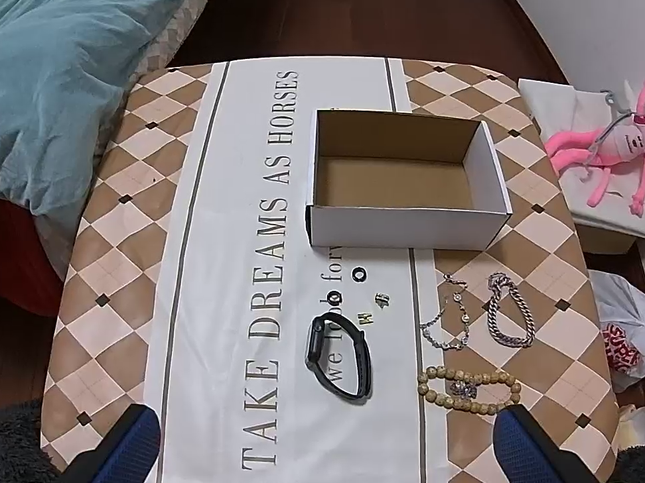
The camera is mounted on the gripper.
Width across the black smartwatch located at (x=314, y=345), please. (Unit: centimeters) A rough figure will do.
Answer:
5 cm, roughly.
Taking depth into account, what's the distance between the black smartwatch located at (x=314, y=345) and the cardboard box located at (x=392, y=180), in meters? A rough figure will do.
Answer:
My estimate is 0.20 m.
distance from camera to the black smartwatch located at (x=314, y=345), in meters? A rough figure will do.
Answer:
0.33 m.
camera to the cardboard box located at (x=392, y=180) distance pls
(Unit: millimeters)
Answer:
Roughly 417 mm from the viewpoint.
